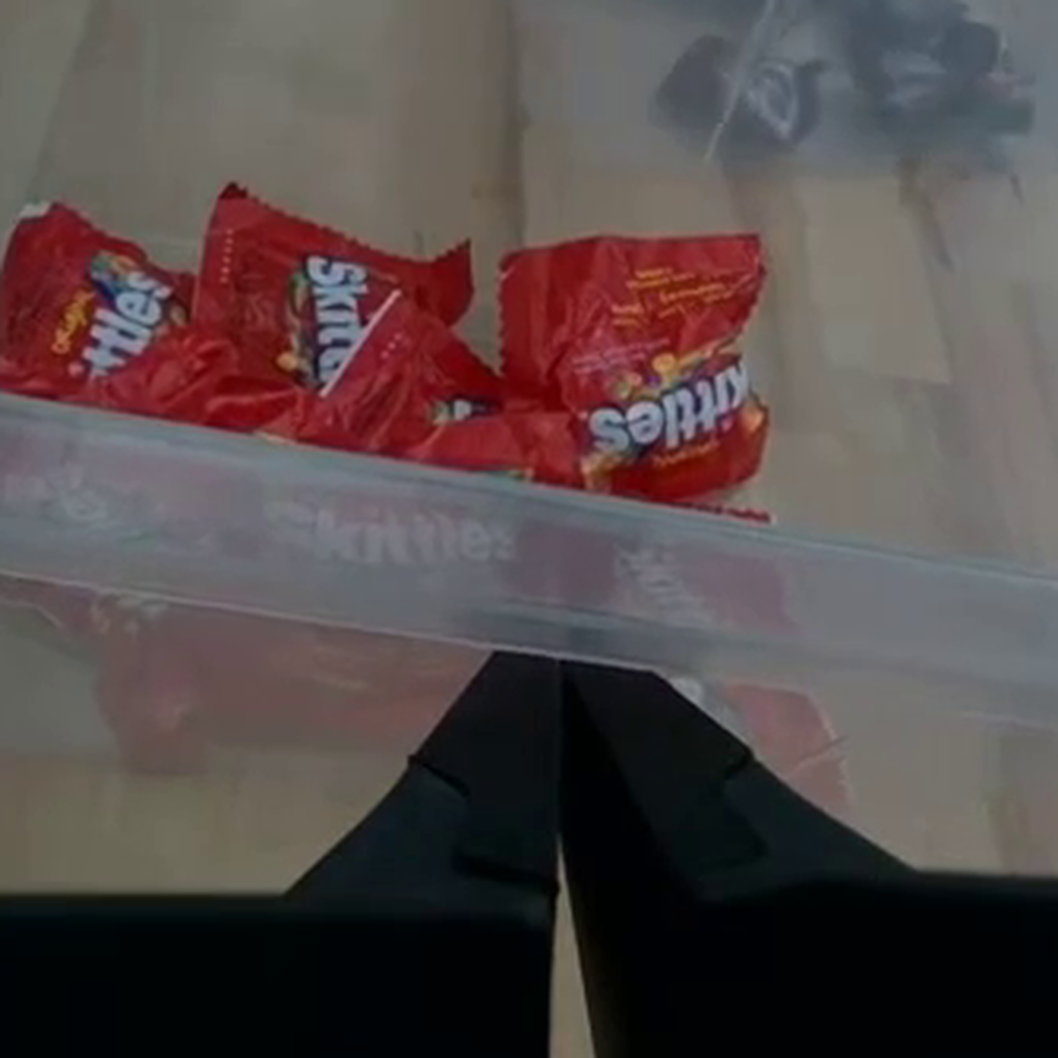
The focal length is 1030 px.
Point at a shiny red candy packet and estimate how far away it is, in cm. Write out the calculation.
Position in the image: (626, 304)
Edge pixels: (508, 372), (748, 367)
Size in the image = sqrt((748 - 508)^2 + (372 - 367)^2) = 240 px
Physical size ≈ 6.1 cm
Distance from the camera = focal length * physical size / size in the image = 1030 * 6.1 / 240 = 26.2 cm
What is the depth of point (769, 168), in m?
0.345
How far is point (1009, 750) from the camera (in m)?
0.253
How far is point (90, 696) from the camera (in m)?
0.214
